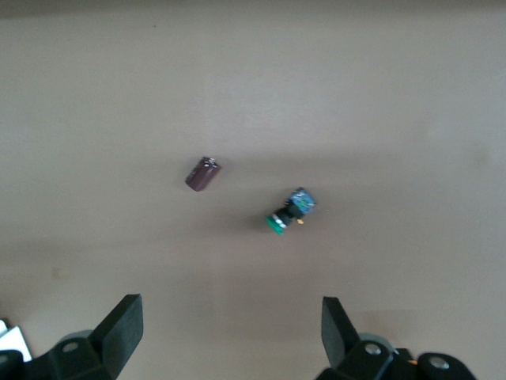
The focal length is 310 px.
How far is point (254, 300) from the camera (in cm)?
53.4
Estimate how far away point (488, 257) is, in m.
0.506
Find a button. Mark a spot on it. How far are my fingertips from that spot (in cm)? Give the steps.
Where the fingertips would meet: at (234, 302), depth: about 16.4 cm
Button: at (288, 214), depth: about 48.3 cm
Forward = object depth - fingertip depth = 48.3 - 16.4 = 31.9 cm
Right of the fingertips: about 6.3 cm
Down from the fingertips: about -2.4 cm
Distance = sqrt(forward^2 + right^2 + down^2) = sqrt(31.9^2 + 6.3^2 + (-2.4)^2) = 32.6 cm
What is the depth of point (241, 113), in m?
0.475
